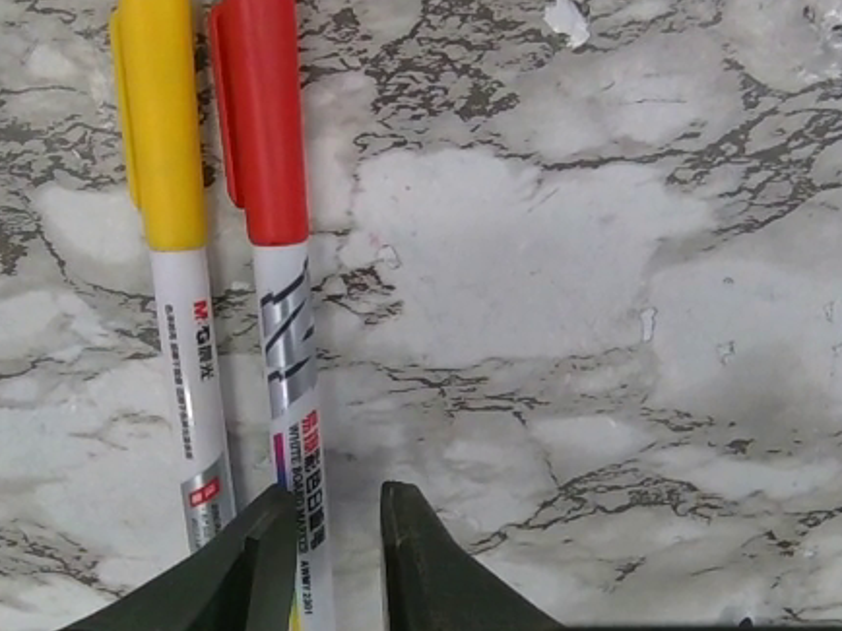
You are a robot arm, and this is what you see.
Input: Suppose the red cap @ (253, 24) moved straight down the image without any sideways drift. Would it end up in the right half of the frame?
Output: no
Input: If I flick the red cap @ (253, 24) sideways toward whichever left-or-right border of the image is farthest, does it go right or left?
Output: right
